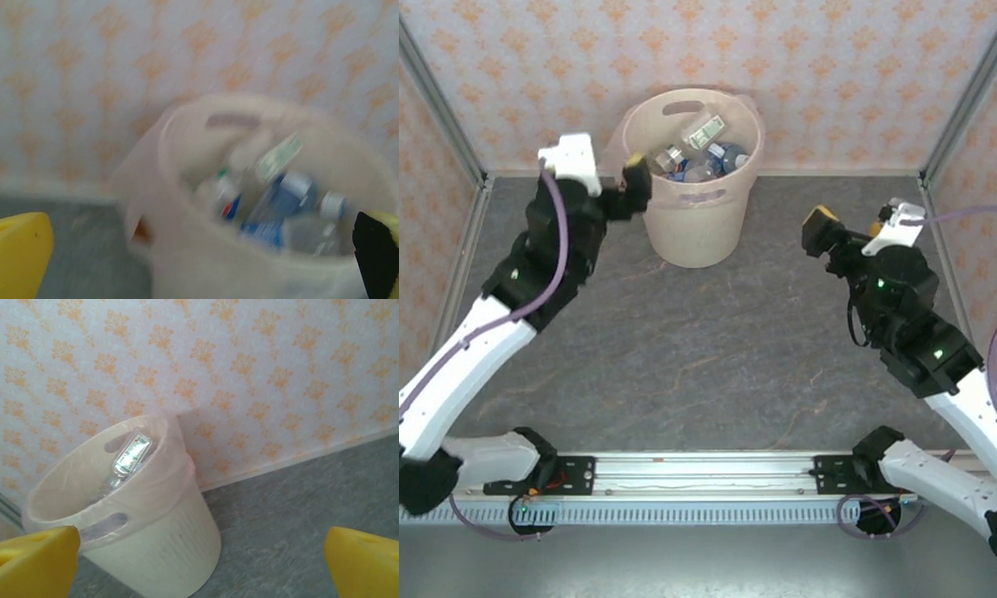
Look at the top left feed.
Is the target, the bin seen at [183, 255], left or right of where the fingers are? left
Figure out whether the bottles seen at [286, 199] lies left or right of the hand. right
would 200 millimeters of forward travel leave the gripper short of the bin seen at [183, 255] no
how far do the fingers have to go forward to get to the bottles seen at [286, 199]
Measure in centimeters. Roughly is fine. approximately 22 centimeters
